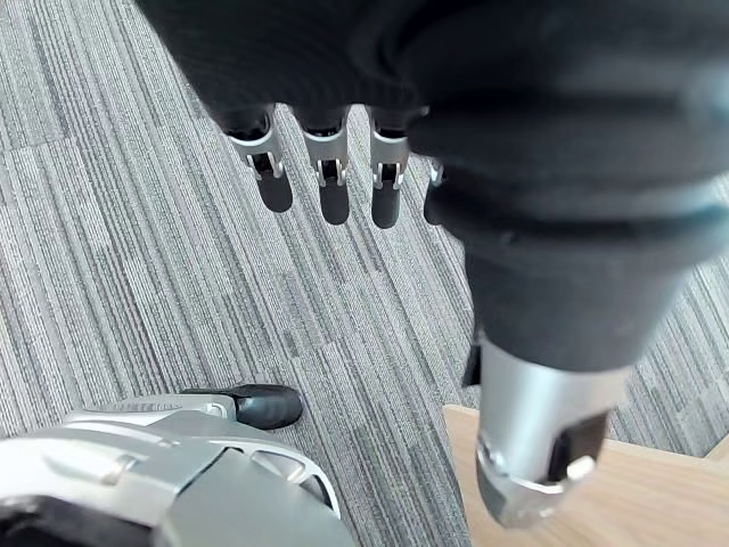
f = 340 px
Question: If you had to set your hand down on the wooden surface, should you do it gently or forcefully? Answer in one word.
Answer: Gently

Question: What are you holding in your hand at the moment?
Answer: Nothing, the hand looks empty.

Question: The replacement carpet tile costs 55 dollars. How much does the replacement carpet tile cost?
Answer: 55 dollars

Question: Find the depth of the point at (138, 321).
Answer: Approx. 51.3cm.

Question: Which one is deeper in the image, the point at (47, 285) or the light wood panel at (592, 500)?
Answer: The point at (47, 285).

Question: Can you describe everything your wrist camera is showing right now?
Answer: A black and silver robotic hand hangs down from the top of the view, with its thumb close to the camera and its other fingertips further back. Below it is a floor covered in grey striped carpet, with a light wooden surface at the lower right. A silver and white robot part with a black tip shows at the lower left.

